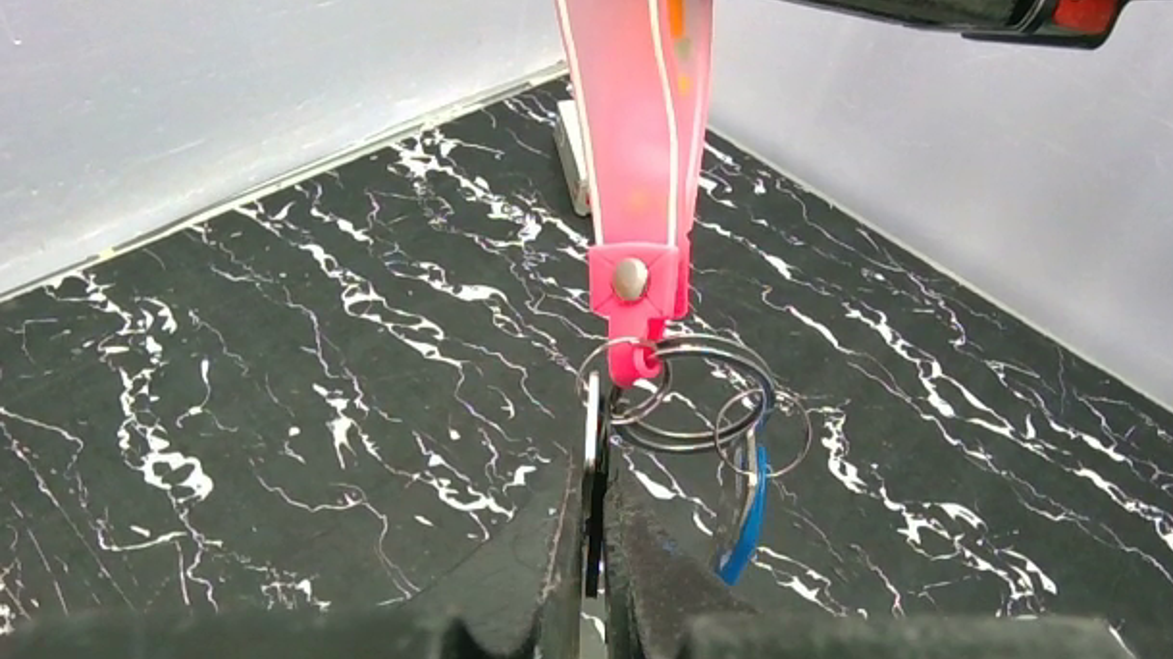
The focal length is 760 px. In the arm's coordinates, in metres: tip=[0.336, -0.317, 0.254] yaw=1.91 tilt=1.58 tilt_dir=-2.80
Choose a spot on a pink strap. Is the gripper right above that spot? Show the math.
Pink strap: pixel (636, 24)
Spot straight below the gripper: (593, 486)
Offset right in the image ≈ -0.006 m (measured in the arm's xy plane; from this camera angle, the point appears right of the landing spot)
Offset up in the image ≈ 0.036 m
Image right, in the arm's axes = (cos(yaw), sin(yaw)) = (cos(1.91), sin(1.91)) = (-0.333, 0.943)
Image up, in the arm's axes = (-sin(yaw), cos(yaw)) = (-0.943, -0.333)
Move = offset right · image right + offset up · image up = -0.006 · (-0.333, 0.943) + 0.036 · (-0.943, -0.333) = (-0.032, -0.018) m
Goal = tip + move = (0.336, -0.317) + (-0.032, -0.018) = (0.304, -0.335) m
Distance to move = √((-0.032)² + (-0.018)²) = 0.037 m
Lined up (within 0.02 m)? 0.037 ≥ 0.02, so no
